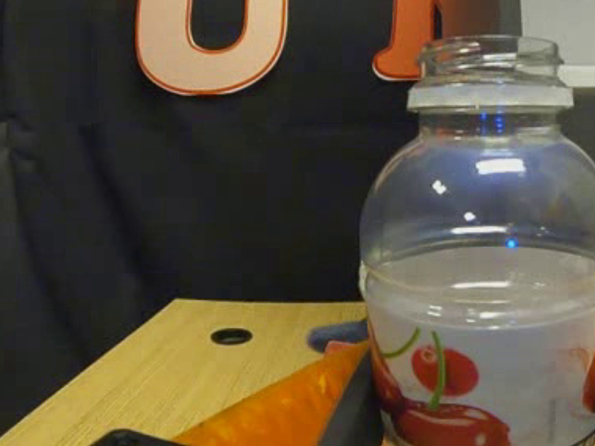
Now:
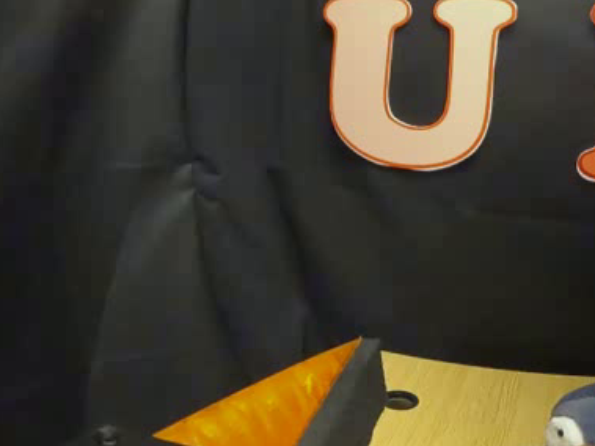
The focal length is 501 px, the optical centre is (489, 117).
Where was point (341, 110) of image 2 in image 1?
[146, 47]
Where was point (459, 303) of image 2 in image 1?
[277, 234]
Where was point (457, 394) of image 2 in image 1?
[294, 323]
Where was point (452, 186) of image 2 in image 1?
[254, 106]
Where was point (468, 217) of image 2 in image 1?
[272, 136]
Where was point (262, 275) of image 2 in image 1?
[85, 237]
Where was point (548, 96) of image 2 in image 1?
[337, 8]
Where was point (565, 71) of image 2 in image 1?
out of view
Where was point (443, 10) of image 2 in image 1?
out of view
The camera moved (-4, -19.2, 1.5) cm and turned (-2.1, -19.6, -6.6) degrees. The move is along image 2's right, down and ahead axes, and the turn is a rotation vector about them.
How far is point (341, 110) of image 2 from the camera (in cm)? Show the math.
In image 1: (146, 47)
Lens distortion: too large to triangulate
Estimated depth ~ 78.9 cm
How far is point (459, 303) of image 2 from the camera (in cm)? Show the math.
In image 1: (277, 234)
Lens distortion: too large to triangulate
Estimated depth ~ 75.7 cm
